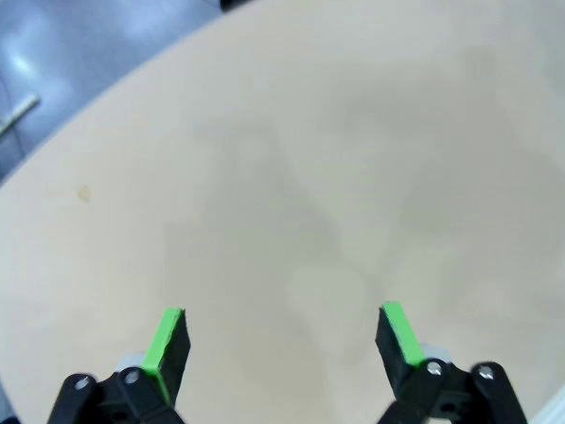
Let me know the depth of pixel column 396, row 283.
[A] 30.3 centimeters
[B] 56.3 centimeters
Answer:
[A]
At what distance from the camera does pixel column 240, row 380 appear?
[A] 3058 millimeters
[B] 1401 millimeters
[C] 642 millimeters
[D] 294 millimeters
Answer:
[D]
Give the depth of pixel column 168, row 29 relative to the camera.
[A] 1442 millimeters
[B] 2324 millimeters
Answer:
[A]
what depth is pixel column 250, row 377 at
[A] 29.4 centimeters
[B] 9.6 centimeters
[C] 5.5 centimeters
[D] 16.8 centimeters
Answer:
[A]
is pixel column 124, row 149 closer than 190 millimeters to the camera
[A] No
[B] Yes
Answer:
[A]
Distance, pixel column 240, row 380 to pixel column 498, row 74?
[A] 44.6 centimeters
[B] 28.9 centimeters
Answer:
[A]
